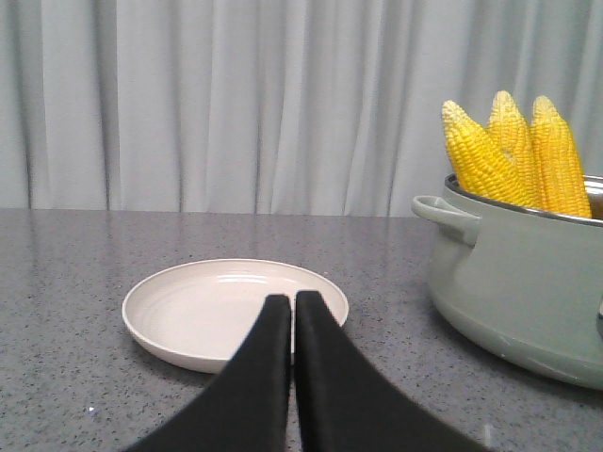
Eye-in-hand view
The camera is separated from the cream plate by 17.3 inches.
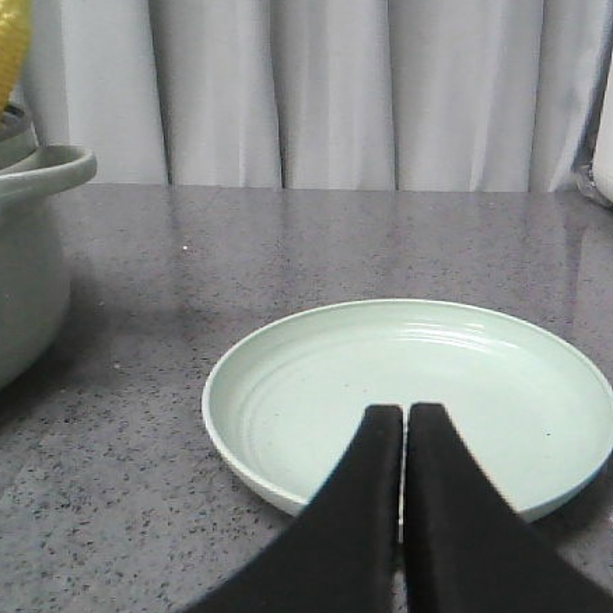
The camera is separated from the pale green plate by 14.4 inches.
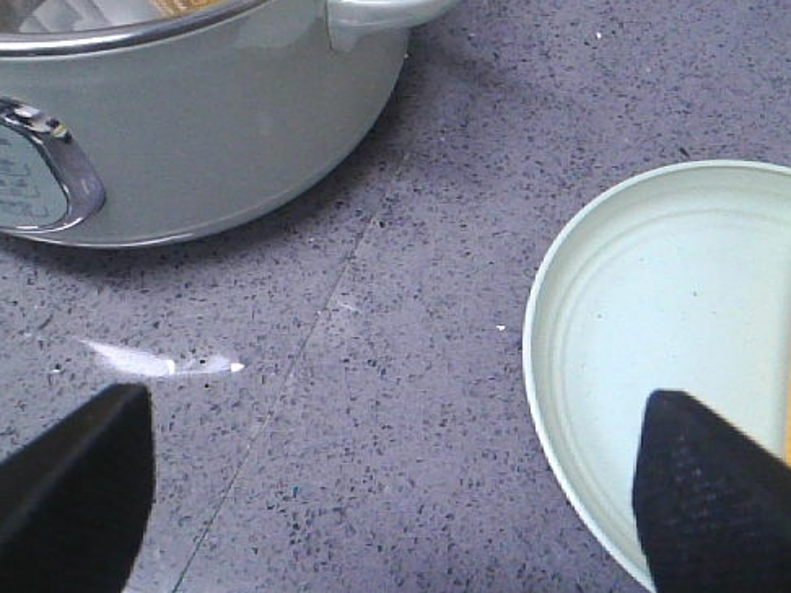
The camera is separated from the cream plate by 13.9 inches.
